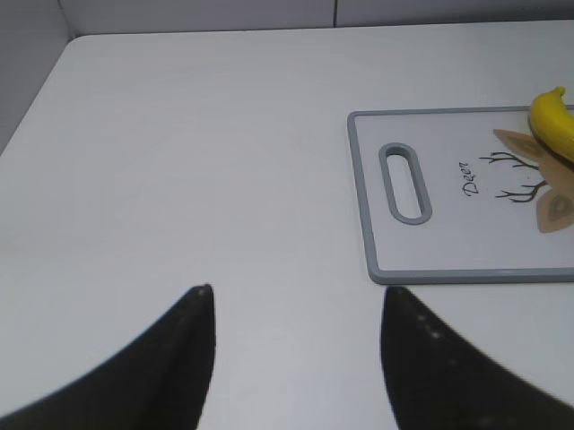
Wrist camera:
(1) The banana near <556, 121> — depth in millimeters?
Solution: Approximately 454 millimeters.
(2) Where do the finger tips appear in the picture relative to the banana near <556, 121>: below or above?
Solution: Below.
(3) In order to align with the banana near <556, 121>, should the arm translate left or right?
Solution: Right.
